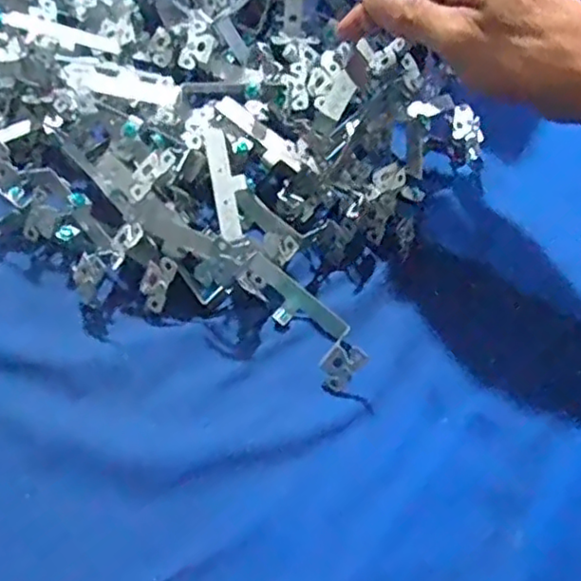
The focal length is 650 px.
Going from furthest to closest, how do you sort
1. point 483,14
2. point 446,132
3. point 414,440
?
point 446,132 > point 414,440 > point 483,14

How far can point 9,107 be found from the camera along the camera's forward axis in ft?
1.486

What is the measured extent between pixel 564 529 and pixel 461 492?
0.054 meters

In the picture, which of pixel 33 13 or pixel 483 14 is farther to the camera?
pixel 33 13

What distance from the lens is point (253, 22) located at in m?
0.488

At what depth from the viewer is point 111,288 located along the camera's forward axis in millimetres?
404

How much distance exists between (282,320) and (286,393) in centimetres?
4.4

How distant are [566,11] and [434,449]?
22.5 cm

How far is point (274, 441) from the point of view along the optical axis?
35.3 cm

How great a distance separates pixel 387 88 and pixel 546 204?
0.129 m

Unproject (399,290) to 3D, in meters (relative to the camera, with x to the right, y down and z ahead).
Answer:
(0.067, 0.001, 0.397)

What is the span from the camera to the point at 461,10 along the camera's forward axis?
0.312 meters

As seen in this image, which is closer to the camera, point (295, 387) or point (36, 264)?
point (295, 387)

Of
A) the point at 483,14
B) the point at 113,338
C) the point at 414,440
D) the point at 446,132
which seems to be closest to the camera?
the point at 483,14

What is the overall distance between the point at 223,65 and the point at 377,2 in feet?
0.513

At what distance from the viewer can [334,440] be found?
0.352 m

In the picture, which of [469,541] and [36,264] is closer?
[469,541]

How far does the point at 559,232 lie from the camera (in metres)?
0.418

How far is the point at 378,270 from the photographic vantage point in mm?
404

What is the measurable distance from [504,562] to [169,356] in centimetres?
21.3

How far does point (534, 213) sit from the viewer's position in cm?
42.9

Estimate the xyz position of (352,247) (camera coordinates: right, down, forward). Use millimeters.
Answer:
(40, -27, 412)

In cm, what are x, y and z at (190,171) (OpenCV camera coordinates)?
(-6.4, -7.5, 41.7)
